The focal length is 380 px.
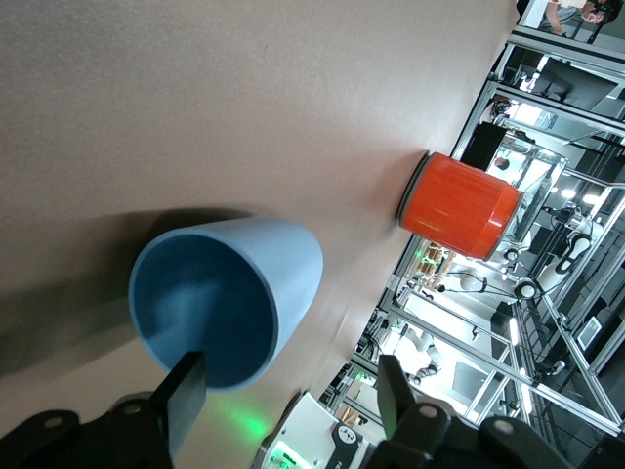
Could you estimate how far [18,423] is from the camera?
0.155m

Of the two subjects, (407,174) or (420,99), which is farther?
(407,174)

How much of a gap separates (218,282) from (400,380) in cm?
12.2

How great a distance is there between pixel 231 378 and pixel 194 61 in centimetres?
13.6

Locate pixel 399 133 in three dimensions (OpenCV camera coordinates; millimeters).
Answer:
(115, -143, 514)

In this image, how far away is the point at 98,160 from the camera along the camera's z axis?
0.133m

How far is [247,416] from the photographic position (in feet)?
1.580

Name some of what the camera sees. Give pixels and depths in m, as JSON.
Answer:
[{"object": "cup", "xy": [225, 303], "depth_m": 0.216}]

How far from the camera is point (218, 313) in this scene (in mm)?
212

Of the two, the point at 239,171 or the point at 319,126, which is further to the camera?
the point at 319,126

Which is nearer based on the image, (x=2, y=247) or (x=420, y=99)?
(x=2, y=247)

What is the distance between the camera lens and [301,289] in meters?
0.199

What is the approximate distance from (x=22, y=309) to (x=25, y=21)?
0.093 m

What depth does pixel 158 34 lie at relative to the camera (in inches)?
5.17

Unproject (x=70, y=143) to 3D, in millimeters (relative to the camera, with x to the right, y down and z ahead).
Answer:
(-79, -31, 121)

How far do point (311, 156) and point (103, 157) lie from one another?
0.585 ft

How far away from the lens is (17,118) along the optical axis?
0.342 feet

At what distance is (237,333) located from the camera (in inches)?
8.09
